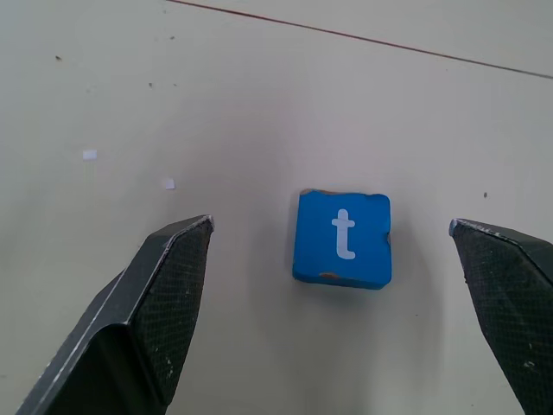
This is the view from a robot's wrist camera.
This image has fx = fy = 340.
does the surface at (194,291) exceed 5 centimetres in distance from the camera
Yep

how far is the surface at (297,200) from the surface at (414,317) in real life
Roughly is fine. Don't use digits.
Six centimetres

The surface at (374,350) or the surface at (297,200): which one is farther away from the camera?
The surface at (297,200)

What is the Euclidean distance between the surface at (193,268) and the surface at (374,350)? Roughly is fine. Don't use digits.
Six centimetres

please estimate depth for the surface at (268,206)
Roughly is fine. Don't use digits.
Thirteen centimetres

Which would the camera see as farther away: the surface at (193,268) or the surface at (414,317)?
The surface at (414,317)

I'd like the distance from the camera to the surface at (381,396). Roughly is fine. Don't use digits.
Ten centimetres

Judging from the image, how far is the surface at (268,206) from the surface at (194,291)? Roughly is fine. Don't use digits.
Five centimetres

